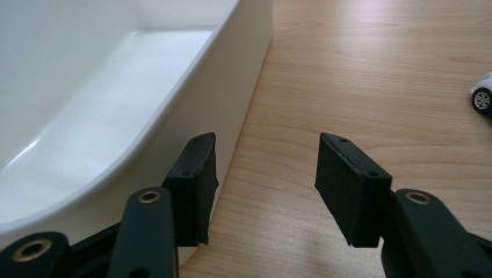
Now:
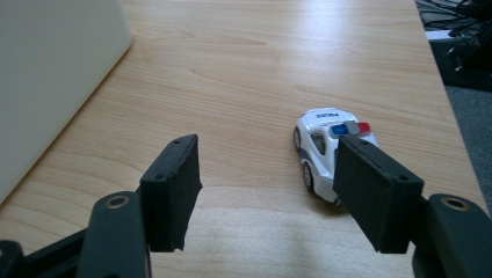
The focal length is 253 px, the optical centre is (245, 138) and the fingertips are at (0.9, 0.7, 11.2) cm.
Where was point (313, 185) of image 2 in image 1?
out of view
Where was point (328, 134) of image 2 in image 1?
out of view
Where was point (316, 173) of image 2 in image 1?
out of view
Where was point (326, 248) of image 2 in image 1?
out of view
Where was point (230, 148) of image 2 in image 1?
[405, 114]
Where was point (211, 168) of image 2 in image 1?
[395, 131]
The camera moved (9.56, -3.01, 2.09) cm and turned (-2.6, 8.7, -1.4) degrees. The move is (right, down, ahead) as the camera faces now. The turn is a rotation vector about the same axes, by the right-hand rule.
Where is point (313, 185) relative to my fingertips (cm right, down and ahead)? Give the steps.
In image 1: out of view, so can't triangulate
Depth by eye ~ 14.1 cm
Right of the camera = (x - centre x) * depth / focal length = (313 - 245) * 14.1 / 253 = 3.8 cm
Down from the camera = (y - centre y) * depth / focal length = (185 - 138) * 14.1 / 253 = 2.6 cm
From the fingertips = (right, down, depth) - fingertips = (3.8, 2.6, 14.1) - (0.9, 0.7, 11.2) = (2.9, 1.9, 2.9) cm
Between the fingers? no
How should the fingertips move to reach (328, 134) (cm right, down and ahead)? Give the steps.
In image 1: out of view, so can't triangulate
Depth by eye ~ 13.2 cm
Right of the camera = (x - centre x) * depth / focal length = (328 - 245) * 13.2 / 253 = 4.3 cm
Down from the camera = (y - centre y) * depth / focal length = (134 - 138) * 13.2 / 253 = -0.2 cm
From the fingertips = (right, down, depth) - fingertips = (4.3, -0.2, 13.2) - (0.9, 0.7, 11.2) = (3.4, -0.9, 2.0) cm
Between the fingers? no
